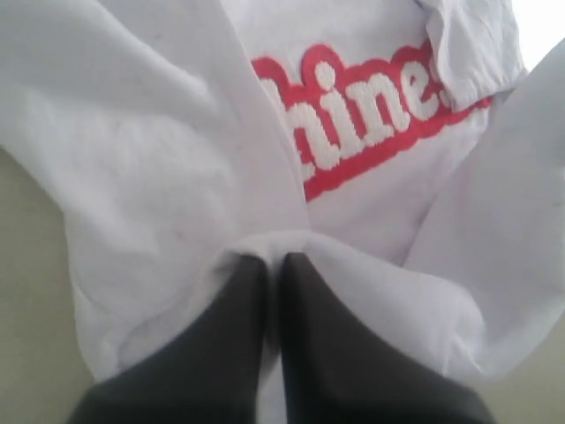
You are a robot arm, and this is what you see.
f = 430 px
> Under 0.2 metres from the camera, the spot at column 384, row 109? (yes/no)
no
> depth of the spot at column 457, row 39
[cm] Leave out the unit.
35.5
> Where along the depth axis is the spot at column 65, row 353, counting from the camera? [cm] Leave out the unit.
19.5
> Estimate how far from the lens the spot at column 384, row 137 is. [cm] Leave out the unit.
30.4
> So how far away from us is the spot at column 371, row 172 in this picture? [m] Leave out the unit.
0.296
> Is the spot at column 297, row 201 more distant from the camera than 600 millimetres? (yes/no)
no
